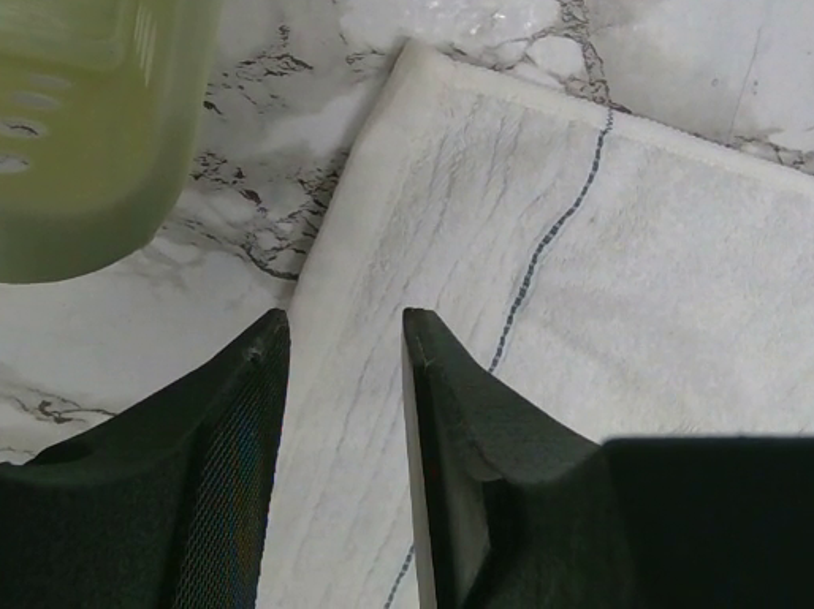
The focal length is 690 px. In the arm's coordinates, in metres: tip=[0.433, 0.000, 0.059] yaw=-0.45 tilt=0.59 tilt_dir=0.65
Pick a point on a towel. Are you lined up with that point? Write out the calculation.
Towel: at (686, 291)
Spot straight below the gripper: (303, 252)
Offset right in the image ~ 0.132 m
Offset up in the image ~ -0.029 m
Image right, in the arm's axes = (cos(yaw), sin(yaw)) = (cos(-0.45), sin(-0.45)) = (0.900, -0.435)
Image up, in the arm's axes = (-sin(yaw), cos(yaw)) = (0.435, 0.900)
Move = offset right * image right + offset up * image up = 0.132 * (0.900, -0.435) + (-0.029) * (0.435, 0.900) = (0.106, -0.084) m
Target = tip + move = (0.433, 0.000) + (0.106, -0.084) = (0.539, -0.084) m
Distance to move = sqrt(0.106**2 + (-0.084)**2) = 0.135 m
Lined up (within 0.02 m)? 0.135 >= 0.02, so no
